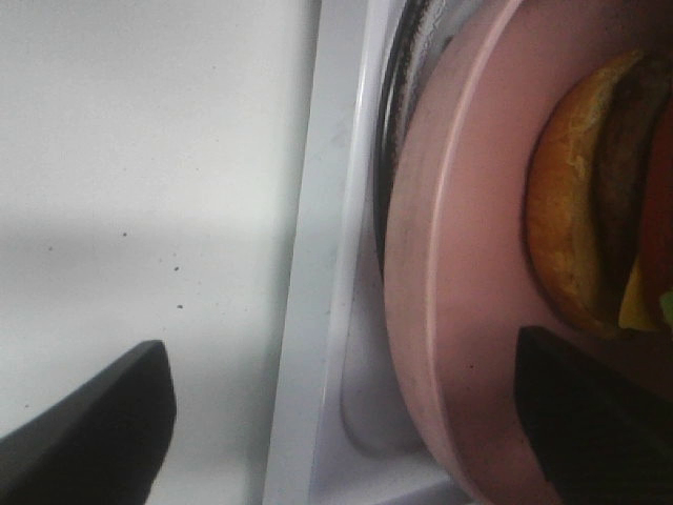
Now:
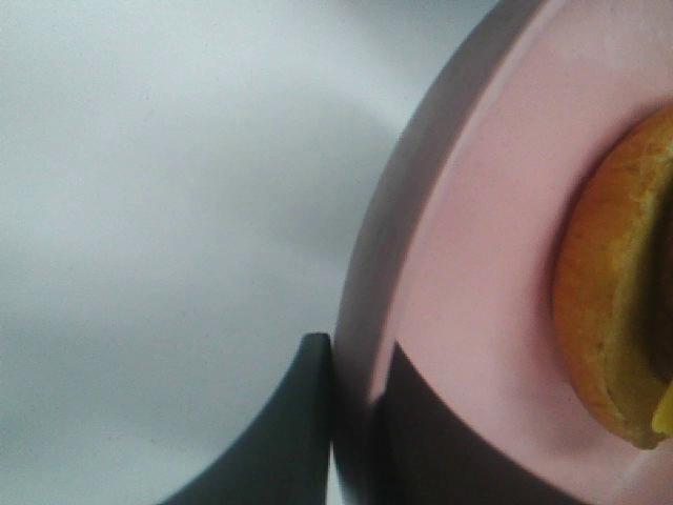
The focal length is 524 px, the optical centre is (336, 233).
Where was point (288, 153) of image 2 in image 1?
out of view
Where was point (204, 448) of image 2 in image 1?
out of view
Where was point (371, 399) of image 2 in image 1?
on the gripper
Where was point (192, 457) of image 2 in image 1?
out of view
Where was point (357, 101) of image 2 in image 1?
out of view
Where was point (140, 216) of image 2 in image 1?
out of view
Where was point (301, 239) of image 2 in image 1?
out of view
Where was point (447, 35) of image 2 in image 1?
out of view
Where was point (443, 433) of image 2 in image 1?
on the gripper
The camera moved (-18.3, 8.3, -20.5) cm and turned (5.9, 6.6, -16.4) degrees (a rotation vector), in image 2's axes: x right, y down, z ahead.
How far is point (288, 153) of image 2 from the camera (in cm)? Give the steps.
In image 1: out of view, so can't triangulate
Depth ~ 27.2 cm
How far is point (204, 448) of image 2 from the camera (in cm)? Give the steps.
In image 1: out of view, so can't triangulate
Depth ~ 29.7 cm
